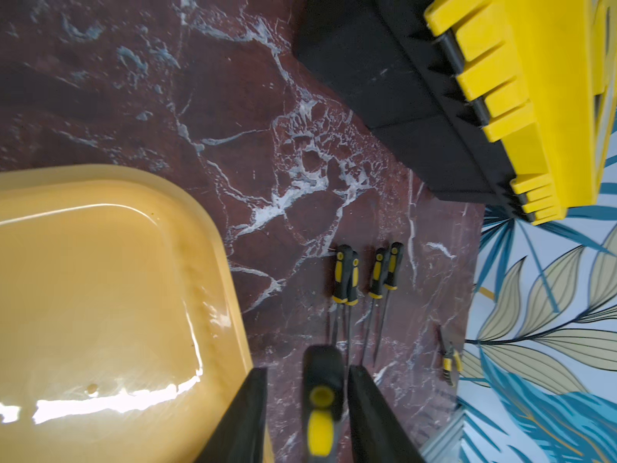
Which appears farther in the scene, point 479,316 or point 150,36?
point 479,316

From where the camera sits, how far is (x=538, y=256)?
1.840 ft

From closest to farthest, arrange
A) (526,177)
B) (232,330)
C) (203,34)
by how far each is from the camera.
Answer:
(232,330)
(203,34)
(526,177)

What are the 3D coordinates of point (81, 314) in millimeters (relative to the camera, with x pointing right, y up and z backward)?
(-137, -47, -156)

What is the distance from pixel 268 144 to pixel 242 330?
146 mm

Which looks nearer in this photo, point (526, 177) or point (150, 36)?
point (150, 36)

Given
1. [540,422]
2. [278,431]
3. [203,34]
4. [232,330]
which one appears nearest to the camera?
[232,330]

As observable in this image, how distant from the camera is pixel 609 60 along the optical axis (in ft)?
0.74

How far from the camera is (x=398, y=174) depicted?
360 millimetres

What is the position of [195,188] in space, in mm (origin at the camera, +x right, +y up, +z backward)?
(-84, 30, -193)

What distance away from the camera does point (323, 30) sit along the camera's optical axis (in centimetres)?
19.9

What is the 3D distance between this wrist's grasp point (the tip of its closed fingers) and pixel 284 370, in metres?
0.20

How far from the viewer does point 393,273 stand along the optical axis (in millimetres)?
355

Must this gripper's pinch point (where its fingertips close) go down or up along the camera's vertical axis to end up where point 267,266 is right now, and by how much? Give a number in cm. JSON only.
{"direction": "up", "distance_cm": 2.0}

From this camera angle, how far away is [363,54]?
0.648 ft

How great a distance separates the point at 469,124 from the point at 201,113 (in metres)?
0.21

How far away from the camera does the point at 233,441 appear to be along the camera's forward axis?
61 millimetres

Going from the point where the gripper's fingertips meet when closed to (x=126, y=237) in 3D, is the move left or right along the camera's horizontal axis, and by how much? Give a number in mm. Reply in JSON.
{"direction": "left", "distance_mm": 116}

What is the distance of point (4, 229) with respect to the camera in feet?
0.43

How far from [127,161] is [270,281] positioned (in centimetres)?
14.2

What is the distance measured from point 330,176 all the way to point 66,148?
0.21 meters

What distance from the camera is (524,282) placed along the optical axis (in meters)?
0.58

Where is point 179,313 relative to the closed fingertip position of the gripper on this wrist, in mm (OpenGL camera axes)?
(-95, -7, -96)

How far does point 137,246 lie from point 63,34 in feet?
0.38

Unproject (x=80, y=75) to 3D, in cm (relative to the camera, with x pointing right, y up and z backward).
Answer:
(-13.0, 8.3, -14.6)

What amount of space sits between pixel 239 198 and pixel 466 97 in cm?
17.7

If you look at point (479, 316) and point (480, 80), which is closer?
point (480, 80)
